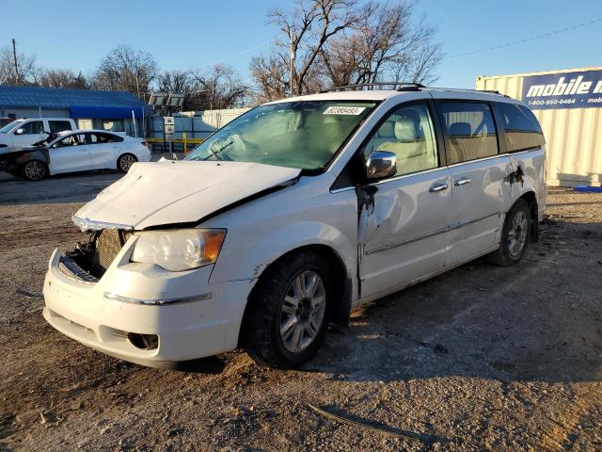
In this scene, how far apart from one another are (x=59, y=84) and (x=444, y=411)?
88.5m

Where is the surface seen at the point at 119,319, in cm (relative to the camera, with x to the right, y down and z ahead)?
(-99, 51, 274)

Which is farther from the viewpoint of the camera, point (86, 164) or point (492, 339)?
point (86, 164)

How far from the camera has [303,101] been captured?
4.37 meters

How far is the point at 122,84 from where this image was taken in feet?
233

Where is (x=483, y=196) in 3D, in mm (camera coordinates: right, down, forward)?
(1739, -283, 4793)

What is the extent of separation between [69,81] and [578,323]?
88397 mm

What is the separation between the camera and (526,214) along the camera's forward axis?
577 cm

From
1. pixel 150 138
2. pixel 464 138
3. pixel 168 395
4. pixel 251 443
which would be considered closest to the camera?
pixel 251 443

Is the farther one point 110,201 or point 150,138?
point 150,138

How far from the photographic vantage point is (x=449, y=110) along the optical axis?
4.56 m

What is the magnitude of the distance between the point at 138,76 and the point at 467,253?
235ft

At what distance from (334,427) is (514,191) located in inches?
145

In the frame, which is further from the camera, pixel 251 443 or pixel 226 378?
pixel 226 378

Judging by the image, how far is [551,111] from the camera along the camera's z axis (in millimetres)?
12375

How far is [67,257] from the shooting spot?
135 inches

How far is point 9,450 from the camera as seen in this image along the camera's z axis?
2.47 m

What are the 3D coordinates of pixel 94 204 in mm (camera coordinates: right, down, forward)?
(-1392, -143, 3383)

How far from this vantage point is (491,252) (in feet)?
18.1

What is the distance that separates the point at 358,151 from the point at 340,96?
34.2 inches

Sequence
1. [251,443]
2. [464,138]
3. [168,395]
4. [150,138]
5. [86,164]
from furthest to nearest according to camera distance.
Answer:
[150,138]
[86,164]
[464,138]
[168,395]
[251,443]

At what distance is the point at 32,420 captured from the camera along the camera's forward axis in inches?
107

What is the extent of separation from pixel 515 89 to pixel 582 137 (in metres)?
2.20
